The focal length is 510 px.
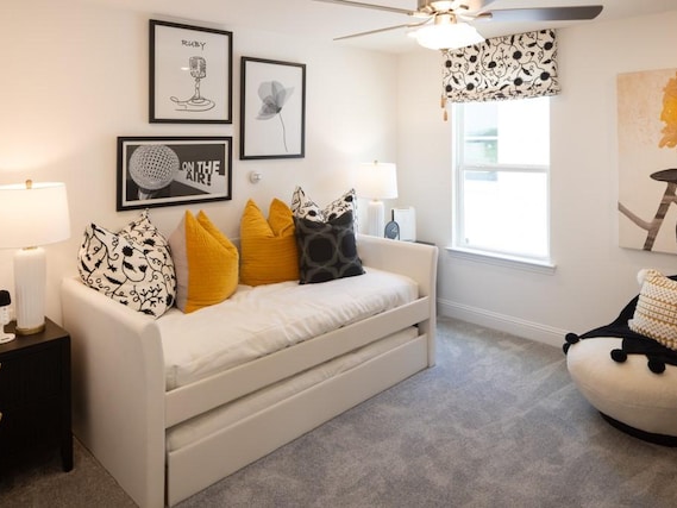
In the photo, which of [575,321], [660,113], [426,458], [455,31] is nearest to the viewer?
[455,31]

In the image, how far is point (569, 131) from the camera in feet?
12.0

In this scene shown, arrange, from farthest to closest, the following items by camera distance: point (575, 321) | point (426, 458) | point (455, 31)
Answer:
point (575, 321)
point (426, 458)
point (455, 31)

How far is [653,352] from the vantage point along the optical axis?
103 inches

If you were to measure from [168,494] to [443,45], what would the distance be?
2164mm

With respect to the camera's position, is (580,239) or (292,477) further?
(580,239)

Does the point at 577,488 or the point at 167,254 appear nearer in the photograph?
the point at 577,488

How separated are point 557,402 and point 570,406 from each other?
0.07 meters

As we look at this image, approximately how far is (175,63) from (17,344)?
5.95 ft

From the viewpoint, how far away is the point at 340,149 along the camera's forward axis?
424 cm

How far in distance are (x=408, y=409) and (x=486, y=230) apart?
1978 millimetres

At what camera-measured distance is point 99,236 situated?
2.58 metres

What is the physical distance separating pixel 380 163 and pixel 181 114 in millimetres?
1714

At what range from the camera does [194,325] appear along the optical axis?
8.33 feet

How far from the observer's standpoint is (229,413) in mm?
2339

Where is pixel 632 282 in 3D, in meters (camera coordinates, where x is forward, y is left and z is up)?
(3.47, -1.98, -0.19)

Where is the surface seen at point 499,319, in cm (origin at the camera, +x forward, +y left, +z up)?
(421, -131, -54)

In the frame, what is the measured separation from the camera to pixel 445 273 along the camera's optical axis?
4.55 metres

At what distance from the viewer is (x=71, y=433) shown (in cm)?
240

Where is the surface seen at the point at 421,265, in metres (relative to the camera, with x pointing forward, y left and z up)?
(3.50, -0.57, -0.08)

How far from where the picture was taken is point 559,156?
374cm

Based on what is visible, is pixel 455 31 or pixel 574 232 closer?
pixel 455 31

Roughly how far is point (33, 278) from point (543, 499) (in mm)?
2449
